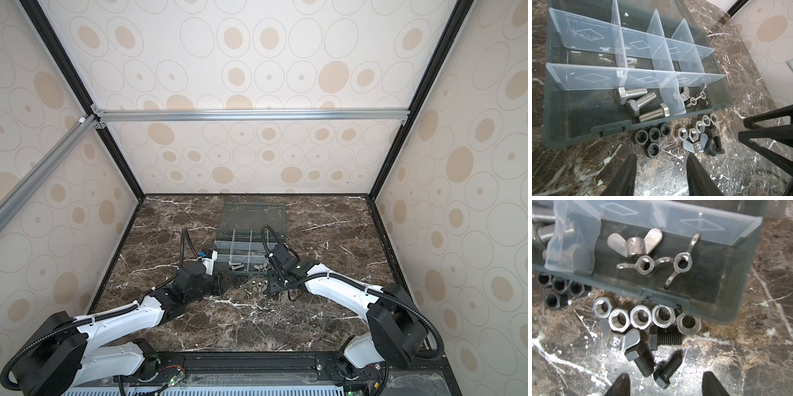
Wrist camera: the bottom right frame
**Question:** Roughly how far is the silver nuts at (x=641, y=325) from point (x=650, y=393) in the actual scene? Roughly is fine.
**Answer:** Around 3 in.

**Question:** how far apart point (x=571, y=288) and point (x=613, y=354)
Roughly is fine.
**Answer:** About 3 in, straight-line.

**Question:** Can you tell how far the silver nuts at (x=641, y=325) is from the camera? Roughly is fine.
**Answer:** Depth: 6 in.

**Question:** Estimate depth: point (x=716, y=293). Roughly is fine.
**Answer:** About 6 in.

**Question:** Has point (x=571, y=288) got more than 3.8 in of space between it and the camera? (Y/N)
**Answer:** Y

